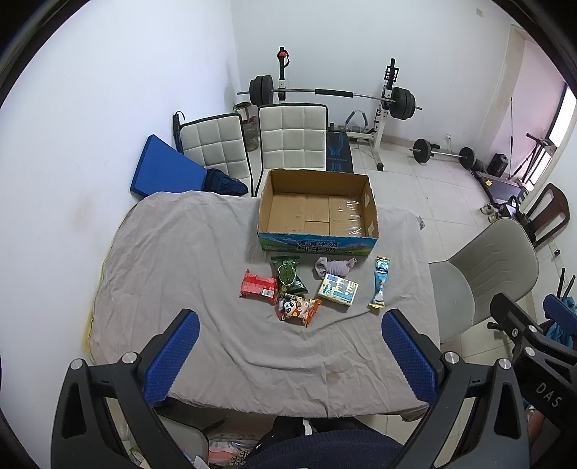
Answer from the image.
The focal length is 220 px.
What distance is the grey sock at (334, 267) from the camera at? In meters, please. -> 0.608 meters
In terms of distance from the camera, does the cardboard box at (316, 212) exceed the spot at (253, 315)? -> yes
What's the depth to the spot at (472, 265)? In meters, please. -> 0.810 meters
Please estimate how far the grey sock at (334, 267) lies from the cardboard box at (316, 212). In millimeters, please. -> 220 millimeters
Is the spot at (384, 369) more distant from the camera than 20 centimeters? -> yes
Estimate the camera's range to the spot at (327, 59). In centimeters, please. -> 141.8 centimeters
